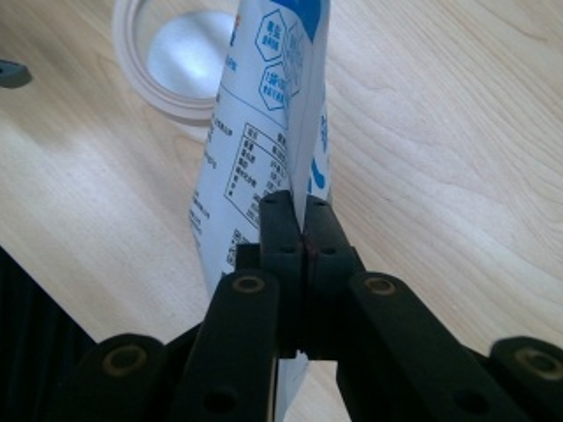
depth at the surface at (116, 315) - 0.258 m
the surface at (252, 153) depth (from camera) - 0.138 m
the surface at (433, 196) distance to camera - 0.267 m
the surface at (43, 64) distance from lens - 0.248 m
